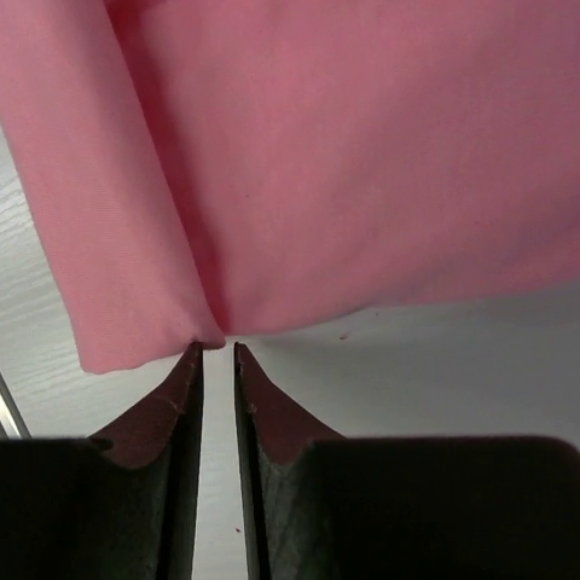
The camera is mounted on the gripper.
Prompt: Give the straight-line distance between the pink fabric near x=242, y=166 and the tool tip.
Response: roughly 6.0 cm

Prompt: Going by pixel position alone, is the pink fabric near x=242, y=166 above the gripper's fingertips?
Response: yes

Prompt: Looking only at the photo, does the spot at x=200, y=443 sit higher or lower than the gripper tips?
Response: lower

